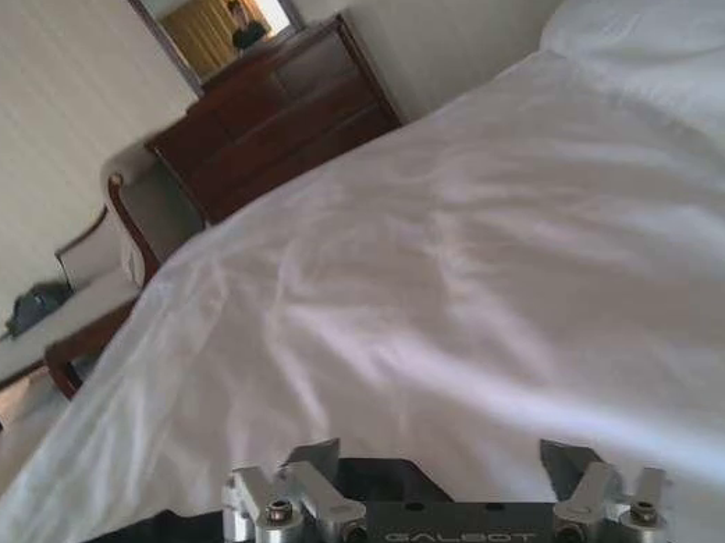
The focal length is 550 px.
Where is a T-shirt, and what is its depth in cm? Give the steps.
Position in the image: (247, 36)
Endpoints: (234, 46), (261, 24)
Apparent size = sqrt((261 - 234)^2 + (46 - 24)^2) = 35 px
True size ≈ 18.2 cm
Distance from the camera = focal length * true size / apparent size = 550 * 18.2 / 35 = 286.0 cm
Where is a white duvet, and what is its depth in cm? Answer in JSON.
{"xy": [606, 255], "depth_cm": 46.0}
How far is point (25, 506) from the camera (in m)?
0.706
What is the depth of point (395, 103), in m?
3.052
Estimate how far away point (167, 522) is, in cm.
49.5
